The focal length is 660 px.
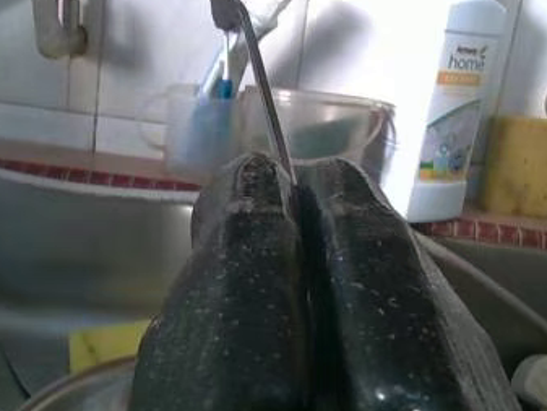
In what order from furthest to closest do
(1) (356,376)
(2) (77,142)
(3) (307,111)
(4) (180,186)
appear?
1. (2) (77,142)
2. (4) (180,186)
3. (3) (307,111)
4. (1) (356,376)

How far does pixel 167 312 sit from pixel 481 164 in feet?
1.952

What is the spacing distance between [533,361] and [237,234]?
577 mm

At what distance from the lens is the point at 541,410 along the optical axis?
1.894 ft

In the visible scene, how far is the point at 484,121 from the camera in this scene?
2.045 ft

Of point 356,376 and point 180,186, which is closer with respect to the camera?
point 356,376

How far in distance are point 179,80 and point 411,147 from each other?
9.07 inches

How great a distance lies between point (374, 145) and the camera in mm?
554

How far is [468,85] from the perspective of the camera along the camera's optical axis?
53.3 centimetres

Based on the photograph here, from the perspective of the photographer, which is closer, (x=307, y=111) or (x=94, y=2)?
(x=307, y=111)

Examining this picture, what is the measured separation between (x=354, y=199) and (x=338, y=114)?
0.449 meters

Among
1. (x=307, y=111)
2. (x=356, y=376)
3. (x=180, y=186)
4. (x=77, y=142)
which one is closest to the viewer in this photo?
(x=356, y=376)

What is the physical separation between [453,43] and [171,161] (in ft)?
0.858

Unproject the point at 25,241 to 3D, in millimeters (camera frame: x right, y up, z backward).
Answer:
(-220, -31, -573)

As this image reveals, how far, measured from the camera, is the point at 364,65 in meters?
0.615

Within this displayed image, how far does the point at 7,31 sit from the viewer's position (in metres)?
0.604

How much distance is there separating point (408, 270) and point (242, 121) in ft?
1.623

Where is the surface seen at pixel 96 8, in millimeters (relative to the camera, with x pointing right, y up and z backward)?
(-167, 186, -597)

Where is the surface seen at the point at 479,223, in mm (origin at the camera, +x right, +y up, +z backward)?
(181, -14, -590)

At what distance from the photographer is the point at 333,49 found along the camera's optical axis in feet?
2.003

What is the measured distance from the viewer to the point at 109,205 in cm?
56.2

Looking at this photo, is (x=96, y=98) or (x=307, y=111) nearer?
(x=307, y=111)

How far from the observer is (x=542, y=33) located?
60.3 centimetres
